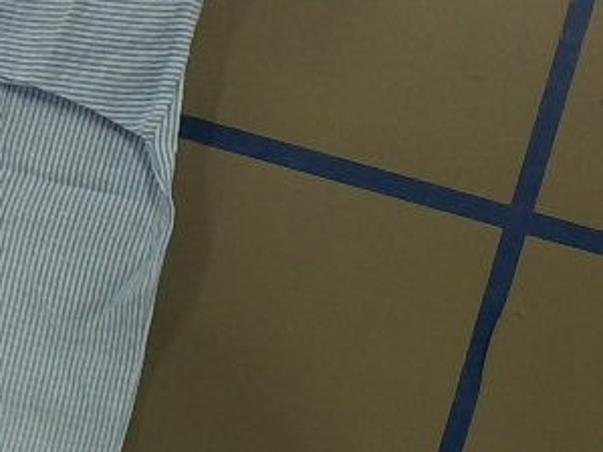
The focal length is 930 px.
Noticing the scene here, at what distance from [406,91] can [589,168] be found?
0.275ft

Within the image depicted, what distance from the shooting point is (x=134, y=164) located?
38.4 centimetres

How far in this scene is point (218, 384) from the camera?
39.2 centimetres

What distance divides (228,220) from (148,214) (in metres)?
0.03

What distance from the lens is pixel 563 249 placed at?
399 mm

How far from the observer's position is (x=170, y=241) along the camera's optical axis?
38.7cm

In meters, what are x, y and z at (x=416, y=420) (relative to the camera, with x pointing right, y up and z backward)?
(0.048, -0.082, -0.398)

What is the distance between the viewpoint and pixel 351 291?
1.292ft

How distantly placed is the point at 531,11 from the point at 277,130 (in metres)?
0.12

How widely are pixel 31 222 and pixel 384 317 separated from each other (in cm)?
15.2

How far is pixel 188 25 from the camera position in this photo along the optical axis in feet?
1.23

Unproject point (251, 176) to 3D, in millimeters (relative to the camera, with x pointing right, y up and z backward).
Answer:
(-21, 21, -389)

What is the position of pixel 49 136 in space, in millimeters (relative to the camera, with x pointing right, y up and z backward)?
(-104, 37, -380)

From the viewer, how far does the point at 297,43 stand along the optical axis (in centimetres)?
38.8

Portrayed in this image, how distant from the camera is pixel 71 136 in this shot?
38.0 centimetres

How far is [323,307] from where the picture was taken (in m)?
0.39

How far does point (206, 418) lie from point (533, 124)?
18.5 centimetres

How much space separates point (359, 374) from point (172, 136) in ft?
0.42
